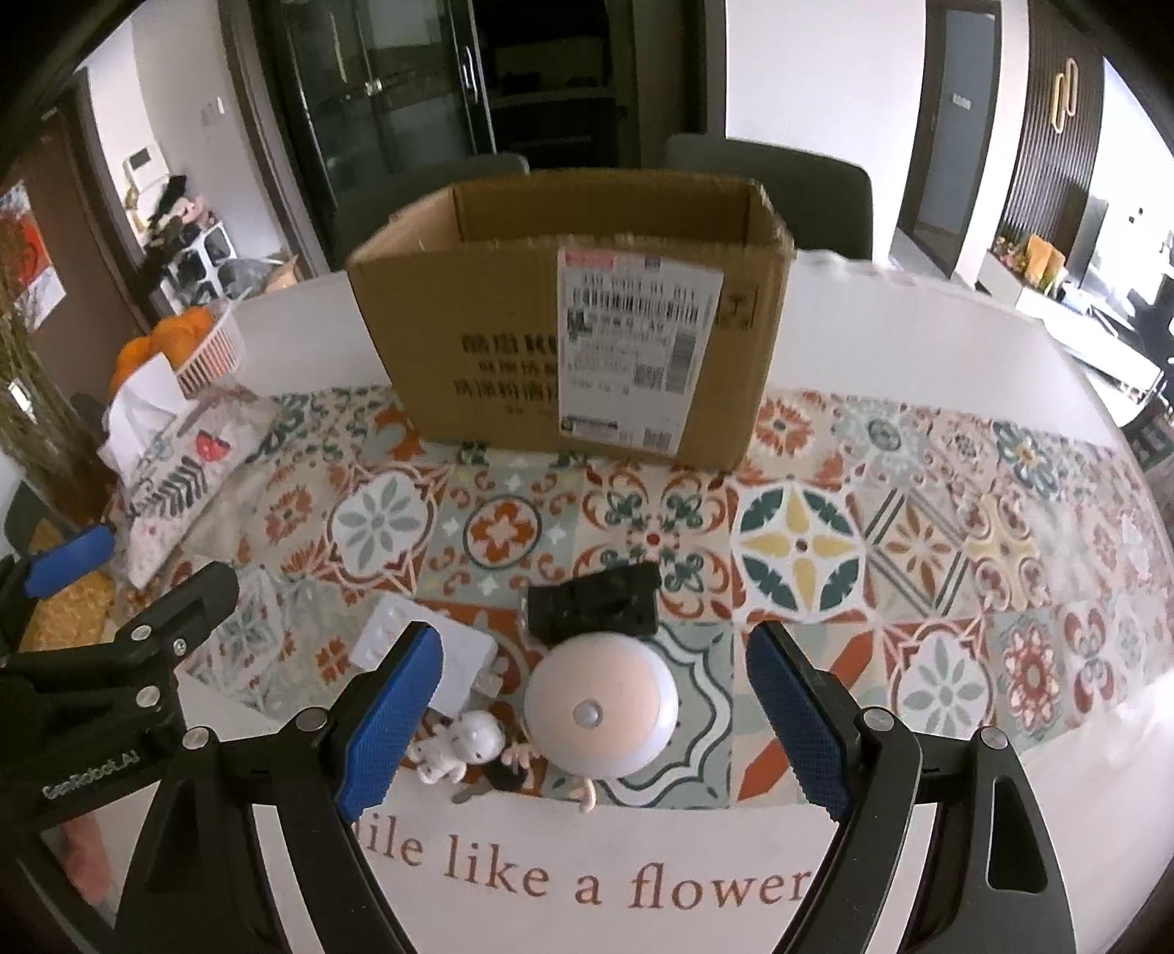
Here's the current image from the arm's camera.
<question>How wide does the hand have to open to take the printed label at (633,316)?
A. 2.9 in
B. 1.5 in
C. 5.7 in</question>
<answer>A</answer>
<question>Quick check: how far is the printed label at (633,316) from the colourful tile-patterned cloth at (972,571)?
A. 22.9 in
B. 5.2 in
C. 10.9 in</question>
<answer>C</answer>
